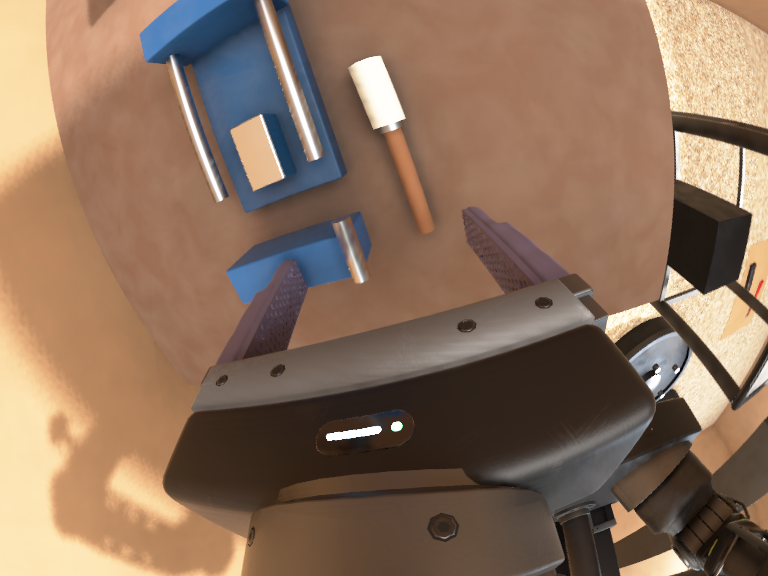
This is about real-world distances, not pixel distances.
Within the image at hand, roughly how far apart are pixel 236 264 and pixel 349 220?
9.8 cm

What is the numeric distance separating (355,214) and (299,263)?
5.5cm

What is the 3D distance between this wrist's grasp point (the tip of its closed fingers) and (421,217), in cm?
5.9

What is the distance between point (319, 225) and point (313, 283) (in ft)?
0.160

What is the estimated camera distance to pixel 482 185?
21.9 cm

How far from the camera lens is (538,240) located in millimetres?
238

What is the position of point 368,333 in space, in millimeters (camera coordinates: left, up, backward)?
(4, -12, -77)

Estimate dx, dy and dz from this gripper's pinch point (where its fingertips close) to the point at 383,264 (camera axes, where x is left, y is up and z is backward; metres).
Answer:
(-0.002, -0.003, -0.078)

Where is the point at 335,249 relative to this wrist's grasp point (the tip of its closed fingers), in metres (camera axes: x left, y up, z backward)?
(0.028, 0.000, 0.005)

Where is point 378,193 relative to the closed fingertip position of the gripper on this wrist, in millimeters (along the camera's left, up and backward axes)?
(2, 52, -46)

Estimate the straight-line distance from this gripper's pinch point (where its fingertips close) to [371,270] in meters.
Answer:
0.083

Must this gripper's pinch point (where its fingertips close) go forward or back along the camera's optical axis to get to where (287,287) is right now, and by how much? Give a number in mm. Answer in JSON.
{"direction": "back", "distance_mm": 22}

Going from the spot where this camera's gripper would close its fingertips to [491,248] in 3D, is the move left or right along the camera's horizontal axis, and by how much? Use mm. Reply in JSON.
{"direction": "right", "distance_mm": 52}

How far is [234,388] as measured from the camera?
0.236ft

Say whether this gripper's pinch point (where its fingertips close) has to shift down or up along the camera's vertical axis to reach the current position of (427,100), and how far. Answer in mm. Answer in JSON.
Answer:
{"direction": "up", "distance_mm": 116}

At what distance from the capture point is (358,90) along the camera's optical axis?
0.173 metres

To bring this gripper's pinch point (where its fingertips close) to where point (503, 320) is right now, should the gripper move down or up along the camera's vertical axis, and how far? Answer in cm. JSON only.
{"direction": "down", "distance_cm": 3.2}

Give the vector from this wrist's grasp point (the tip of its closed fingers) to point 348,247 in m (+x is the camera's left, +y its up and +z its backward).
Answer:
(0.018, -0.001, 0.015)

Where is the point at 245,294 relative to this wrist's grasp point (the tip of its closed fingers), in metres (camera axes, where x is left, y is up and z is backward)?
(0.101, -0.029, -0.019)

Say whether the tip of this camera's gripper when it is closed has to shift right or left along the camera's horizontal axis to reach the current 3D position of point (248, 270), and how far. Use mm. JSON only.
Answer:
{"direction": "left", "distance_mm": 93}
